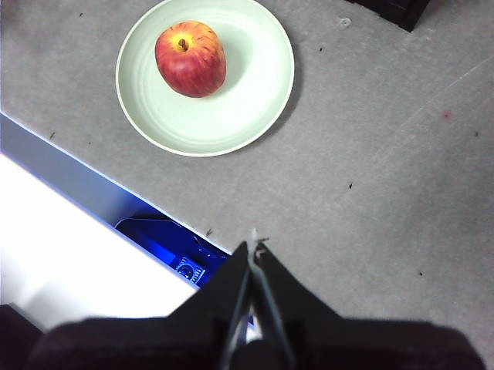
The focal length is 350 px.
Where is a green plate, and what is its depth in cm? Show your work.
Position in the image: (217, 123)
Edge pixels: (116, 78), (292, 78)
Span in pixels = 292 - 116 = 176 px
Real span: about 19.6 cm
Depth = focal length * real span / span in pixels = 350 * 19.6 / 176 = 39.0 cm
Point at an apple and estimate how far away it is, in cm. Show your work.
Position in the image: (189, 54)
Edge pixels: (157, 67), (223, 52)
Span in pixels = sqrt((223 - 157)^2 + (67 - 52)^2) = 68 px
Real span: about 6.9 cm
Depth = focal length * real span / span in pixels = 350 * 6.9 / 68 = 35.5 cm
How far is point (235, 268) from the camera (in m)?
0.10
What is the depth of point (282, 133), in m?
0.39
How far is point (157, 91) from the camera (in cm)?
40.4
